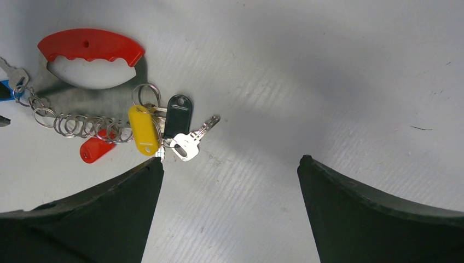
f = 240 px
Relative to my fingertips, how far to the side is the red-tagged key at (96,147)?
13.6 centimeters left.
Robot, how far forward along the gripper's axis is the yellow-headed key at (145,134) from your fingertips?
Around 5.4 centimeters.
does the red grip at (89,44) fall within 45 centimeters of gripper tips
(yes/no)
Yes.
